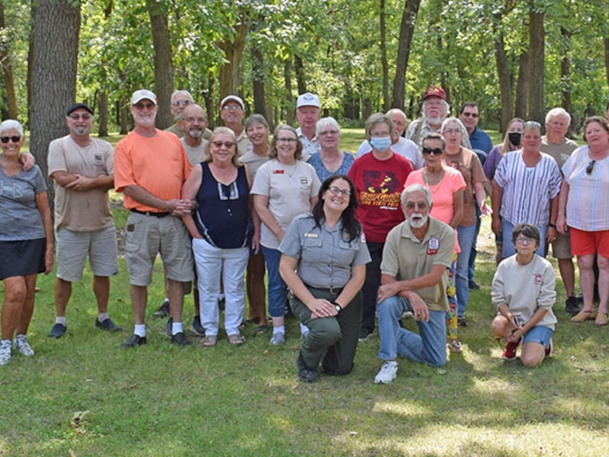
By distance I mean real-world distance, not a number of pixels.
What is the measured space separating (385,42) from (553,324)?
24332 mm

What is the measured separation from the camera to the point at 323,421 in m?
5.12

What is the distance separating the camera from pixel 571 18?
1553 centimetres

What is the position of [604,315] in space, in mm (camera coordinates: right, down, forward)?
(2541, 739, 7317)

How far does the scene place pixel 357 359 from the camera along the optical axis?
642cm

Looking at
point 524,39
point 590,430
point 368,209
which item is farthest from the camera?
point 524,39

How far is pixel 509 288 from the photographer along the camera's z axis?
20.5 ft

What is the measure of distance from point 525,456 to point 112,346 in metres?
3.68

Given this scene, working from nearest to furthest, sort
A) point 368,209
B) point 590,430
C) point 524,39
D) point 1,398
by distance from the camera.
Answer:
point 590,430 → point 1,398 → point 368,209 → point 524,39

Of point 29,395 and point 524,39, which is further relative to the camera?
point 524,39

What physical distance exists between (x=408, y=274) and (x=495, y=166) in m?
2.33

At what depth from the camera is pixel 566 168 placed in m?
7.49

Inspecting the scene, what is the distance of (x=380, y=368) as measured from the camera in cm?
612

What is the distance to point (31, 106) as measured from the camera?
10.1 metres

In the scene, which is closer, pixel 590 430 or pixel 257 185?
pixel 590 430

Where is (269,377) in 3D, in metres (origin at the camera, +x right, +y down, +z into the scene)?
(-0.23, 1.00, 6.04)

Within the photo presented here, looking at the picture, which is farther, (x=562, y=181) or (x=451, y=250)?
(x=562, y=181)

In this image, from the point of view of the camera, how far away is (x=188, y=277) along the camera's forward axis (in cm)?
706

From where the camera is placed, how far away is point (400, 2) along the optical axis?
29.3m

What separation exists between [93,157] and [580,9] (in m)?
11.0

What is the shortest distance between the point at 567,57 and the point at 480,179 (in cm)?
1806

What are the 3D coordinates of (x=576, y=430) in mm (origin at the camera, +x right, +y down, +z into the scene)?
(1501, 1118, 4785)

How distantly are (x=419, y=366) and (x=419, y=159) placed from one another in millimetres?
2024
